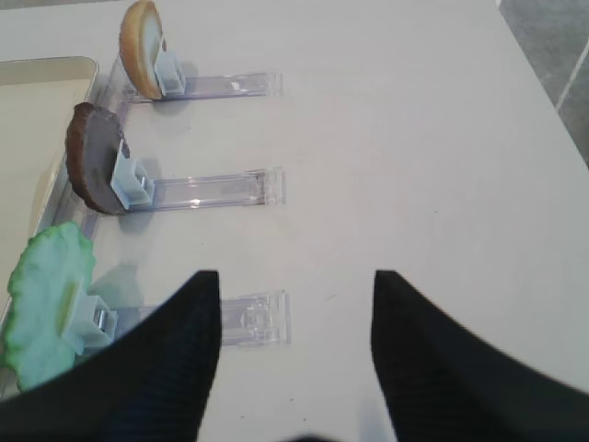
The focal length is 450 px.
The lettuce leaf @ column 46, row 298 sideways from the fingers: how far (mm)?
Close to 147 mm left.

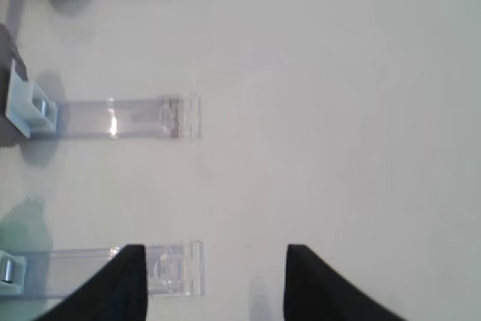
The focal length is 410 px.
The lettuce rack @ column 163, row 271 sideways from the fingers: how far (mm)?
Close to 37 mm left.

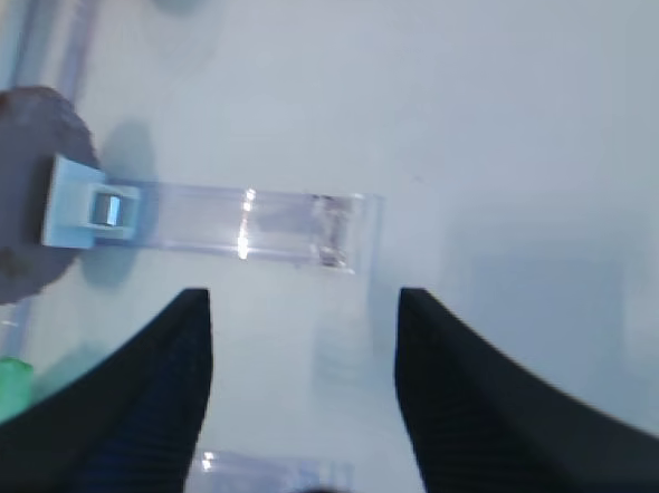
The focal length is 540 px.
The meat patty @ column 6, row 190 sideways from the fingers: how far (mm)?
Close to 109 mm left.

